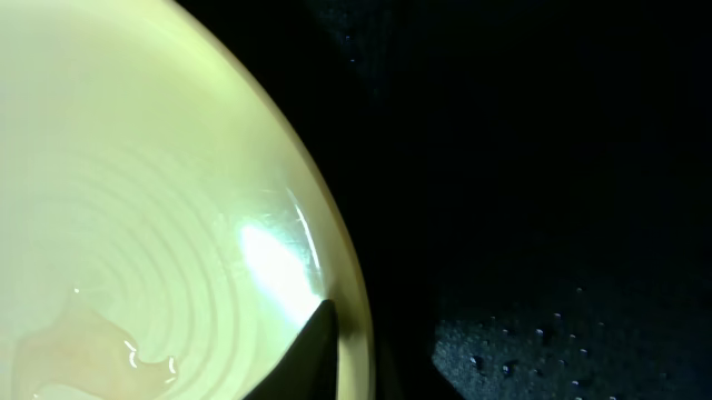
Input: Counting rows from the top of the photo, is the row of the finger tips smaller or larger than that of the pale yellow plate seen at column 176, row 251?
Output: larger
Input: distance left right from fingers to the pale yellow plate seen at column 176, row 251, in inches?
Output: left 1.9 inches
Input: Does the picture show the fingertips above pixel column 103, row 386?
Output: yes
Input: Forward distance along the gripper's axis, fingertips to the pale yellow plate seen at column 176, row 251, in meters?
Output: ~0.011 meters
